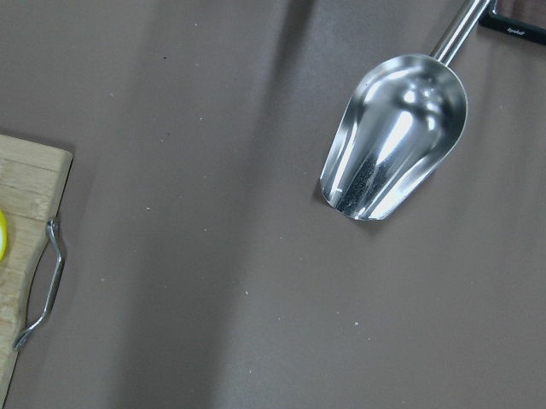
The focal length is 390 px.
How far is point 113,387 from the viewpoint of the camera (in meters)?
0.34

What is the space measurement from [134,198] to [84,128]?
0.264 ft

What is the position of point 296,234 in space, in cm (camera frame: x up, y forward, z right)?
(-2.9, 36.0, 2.0)

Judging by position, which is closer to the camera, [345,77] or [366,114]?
[366,114]

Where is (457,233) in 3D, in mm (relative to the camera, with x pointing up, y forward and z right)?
(-28, 363, 169)

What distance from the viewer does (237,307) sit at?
353 mm

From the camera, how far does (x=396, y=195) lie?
1.126 ft

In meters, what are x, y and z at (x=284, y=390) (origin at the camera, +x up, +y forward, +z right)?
(-0.166, 0.348, 0.009)

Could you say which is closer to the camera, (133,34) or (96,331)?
(96,331)

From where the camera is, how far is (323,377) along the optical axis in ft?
1.15

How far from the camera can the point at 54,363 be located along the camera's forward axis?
34.5cm

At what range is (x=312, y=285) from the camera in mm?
357

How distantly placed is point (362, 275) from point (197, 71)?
0.24 metres

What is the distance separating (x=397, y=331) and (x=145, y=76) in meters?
0.33

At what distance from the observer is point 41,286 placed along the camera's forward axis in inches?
13.76

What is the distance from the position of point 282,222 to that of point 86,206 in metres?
0.18

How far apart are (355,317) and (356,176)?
0.13m

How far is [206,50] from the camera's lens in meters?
0.37

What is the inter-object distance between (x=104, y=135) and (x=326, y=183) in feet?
0.68

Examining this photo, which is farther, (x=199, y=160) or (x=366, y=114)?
(x=199, y=160)

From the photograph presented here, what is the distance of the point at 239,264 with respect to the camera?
0.36 metres
